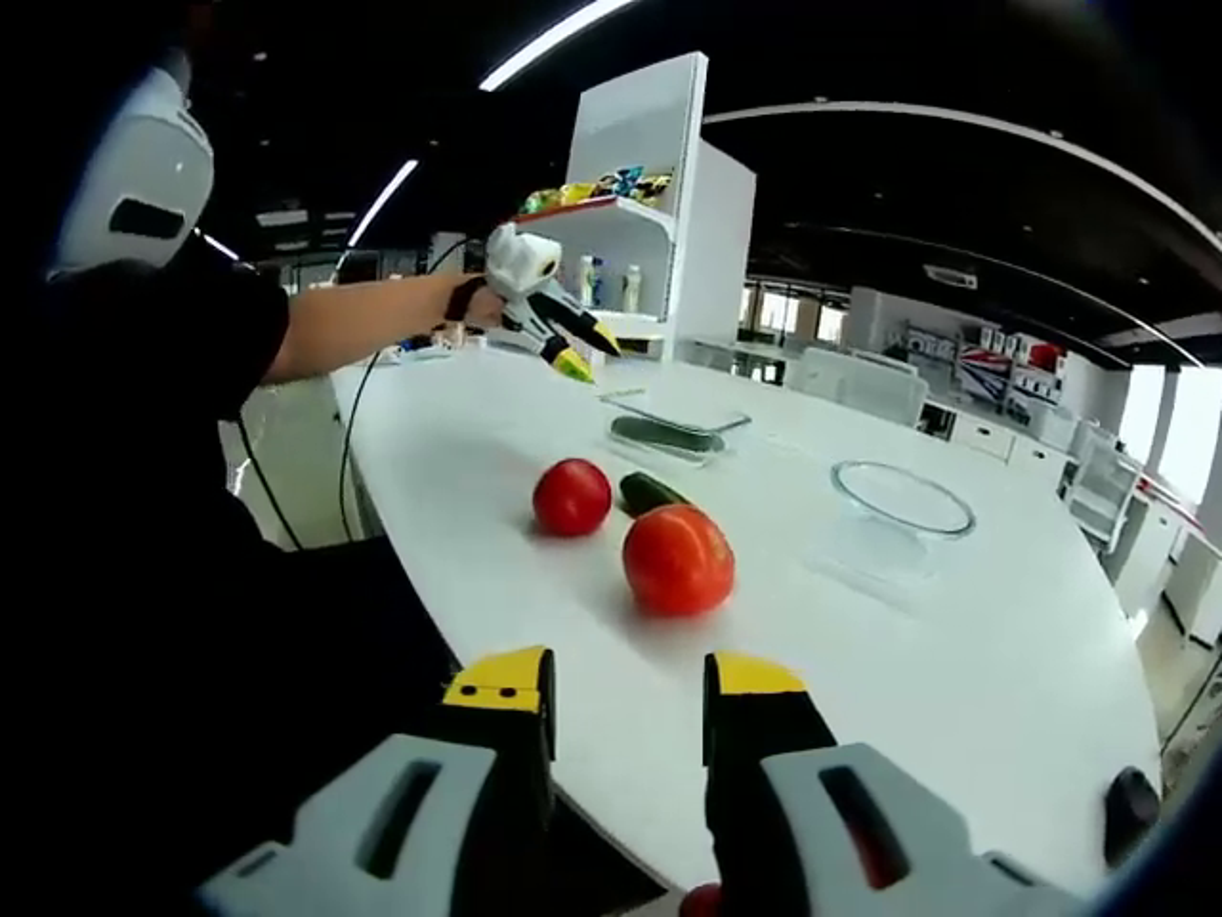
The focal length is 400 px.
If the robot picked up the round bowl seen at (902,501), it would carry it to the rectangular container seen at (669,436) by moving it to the left in the frame.
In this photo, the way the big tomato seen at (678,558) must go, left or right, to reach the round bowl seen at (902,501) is right.
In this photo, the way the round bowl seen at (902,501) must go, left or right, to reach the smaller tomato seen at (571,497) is left.
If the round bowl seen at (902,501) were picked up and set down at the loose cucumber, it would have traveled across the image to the left.
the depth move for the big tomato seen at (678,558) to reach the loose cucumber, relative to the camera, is farther
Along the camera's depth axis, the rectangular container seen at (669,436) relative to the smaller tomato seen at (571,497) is farther.
